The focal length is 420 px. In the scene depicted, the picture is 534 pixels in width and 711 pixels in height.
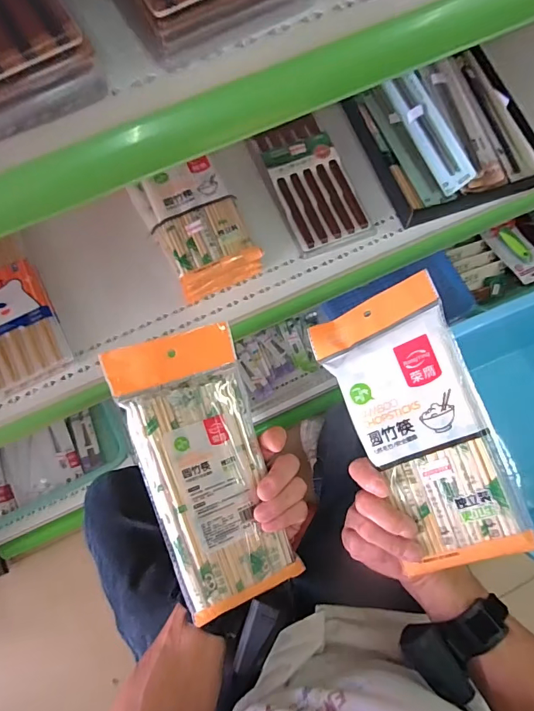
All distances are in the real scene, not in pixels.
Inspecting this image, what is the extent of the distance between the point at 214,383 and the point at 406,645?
298mm

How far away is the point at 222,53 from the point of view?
32.1cm

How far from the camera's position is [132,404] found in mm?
366

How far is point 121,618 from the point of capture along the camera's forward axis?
18.82 inches

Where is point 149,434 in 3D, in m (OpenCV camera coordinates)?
(-0.102, 0.072, 0.364)

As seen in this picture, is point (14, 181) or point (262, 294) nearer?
point (14, 181)

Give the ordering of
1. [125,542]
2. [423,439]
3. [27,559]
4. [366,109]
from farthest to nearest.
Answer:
[27,559], [366,109], [125,542], [423,439]

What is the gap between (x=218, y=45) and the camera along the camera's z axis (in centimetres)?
32.1

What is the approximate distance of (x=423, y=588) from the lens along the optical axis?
372mm

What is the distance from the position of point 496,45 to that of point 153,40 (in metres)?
0.76

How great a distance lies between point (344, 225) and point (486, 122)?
0.27m

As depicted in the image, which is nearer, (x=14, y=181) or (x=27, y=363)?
(x=14, y=181)

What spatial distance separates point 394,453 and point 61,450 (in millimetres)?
801

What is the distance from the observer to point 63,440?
0.92 metres

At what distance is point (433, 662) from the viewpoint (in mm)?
331

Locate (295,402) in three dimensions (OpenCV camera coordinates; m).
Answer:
(0.065, 0.118, 0.957)

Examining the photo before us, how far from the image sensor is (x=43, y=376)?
573 millimetres

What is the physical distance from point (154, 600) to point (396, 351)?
1.350ft

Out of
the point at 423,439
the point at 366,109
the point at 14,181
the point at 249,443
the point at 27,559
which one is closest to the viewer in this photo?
the point at 14,181

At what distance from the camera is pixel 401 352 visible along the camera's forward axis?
0.37m

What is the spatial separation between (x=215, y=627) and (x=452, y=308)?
31.11 inches

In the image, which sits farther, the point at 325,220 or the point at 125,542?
the point at 325,220

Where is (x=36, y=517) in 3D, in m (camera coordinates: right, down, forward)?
(-0.509, 0.364, 0.891)
